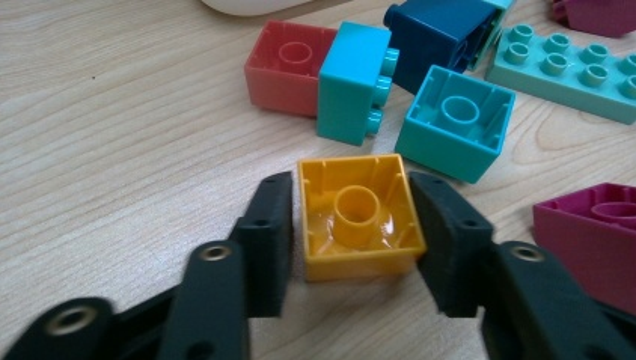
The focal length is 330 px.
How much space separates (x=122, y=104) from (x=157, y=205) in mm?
55

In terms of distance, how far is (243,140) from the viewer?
0.130 metres

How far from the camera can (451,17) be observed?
0.125m

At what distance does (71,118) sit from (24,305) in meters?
0.075

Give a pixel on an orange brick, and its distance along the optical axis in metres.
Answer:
(359,226), 0.083 metres

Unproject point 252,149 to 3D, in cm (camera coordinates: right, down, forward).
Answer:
(-2.6, -1.2, 12.8)

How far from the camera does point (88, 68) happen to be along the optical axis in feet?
0.492

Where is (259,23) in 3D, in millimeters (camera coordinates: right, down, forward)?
(-31, -82, 172)

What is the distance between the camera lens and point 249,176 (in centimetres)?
12.1

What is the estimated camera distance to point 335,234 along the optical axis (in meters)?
0.091

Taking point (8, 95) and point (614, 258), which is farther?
point (8, 95)

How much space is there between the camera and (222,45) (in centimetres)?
16.1

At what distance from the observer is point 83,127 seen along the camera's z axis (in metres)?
0.131

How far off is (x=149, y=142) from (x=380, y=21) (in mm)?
131

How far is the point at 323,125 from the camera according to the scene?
127mm

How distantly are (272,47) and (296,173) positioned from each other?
0.054 meters

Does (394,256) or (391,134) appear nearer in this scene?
(394,256)

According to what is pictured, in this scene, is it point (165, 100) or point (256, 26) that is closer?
point (165, 100)
